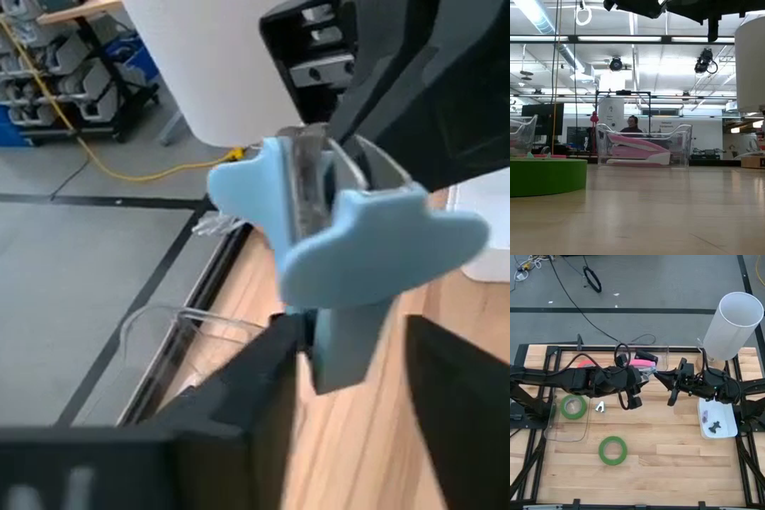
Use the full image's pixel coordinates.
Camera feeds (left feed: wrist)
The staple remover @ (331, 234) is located 4.2 cm from the end effector's fingertips.
